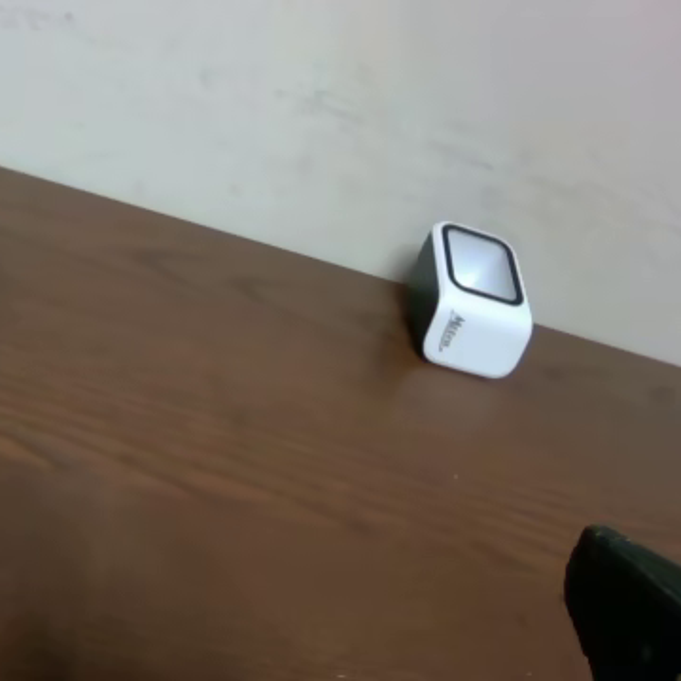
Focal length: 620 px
Right now, the small cube located at [475, 301] is 432 millimeters from the gripper tips.
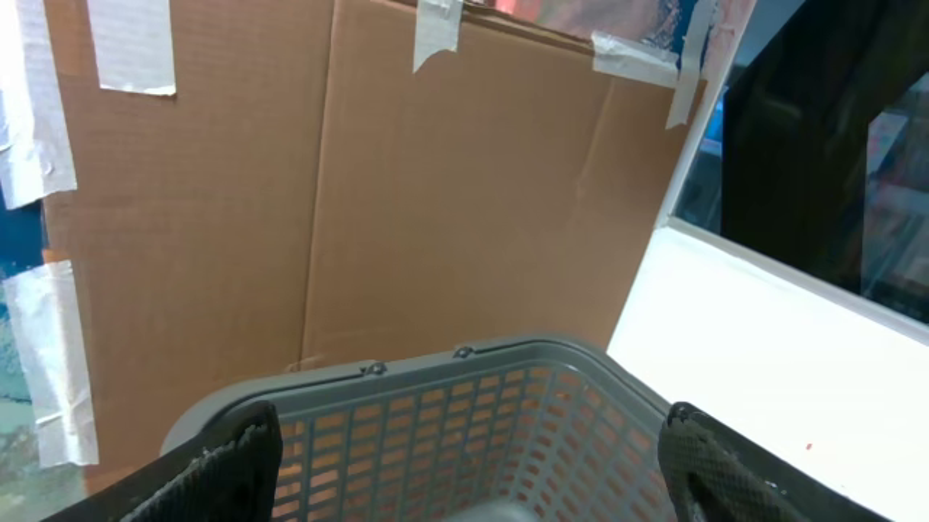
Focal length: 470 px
Right now, the grey basket located at [434, 380] is 374 millimeters from the gripper tips.
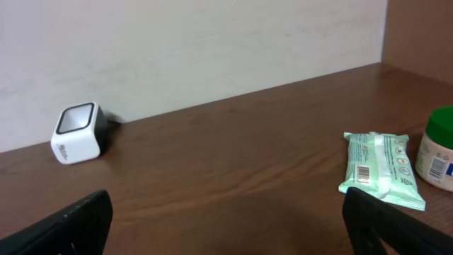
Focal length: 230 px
Right now, the green-lidded jar located at [437, 149] is 296 millimeters from the gripper tips.
